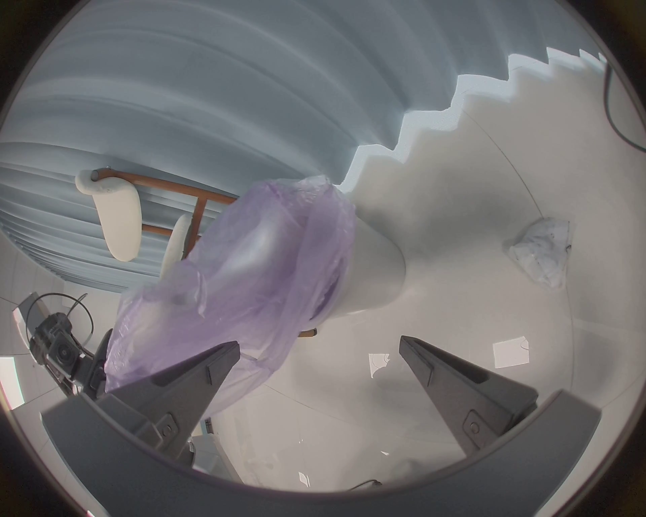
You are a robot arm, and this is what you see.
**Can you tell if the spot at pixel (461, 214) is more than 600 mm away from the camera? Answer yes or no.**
No.

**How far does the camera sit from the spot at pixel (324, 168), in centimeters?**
Roughly 48.3 cm.

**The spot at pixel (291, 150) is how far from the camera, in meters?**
Roughly 0.420 m.

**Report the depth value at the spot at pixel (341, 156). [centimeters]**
Roughly 48.2 cm.

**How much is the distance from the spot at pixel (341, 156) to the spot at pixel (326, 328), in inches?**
Roughly 20.6 in.

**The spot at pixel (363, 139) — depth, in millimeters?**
Roughly 471 mm.

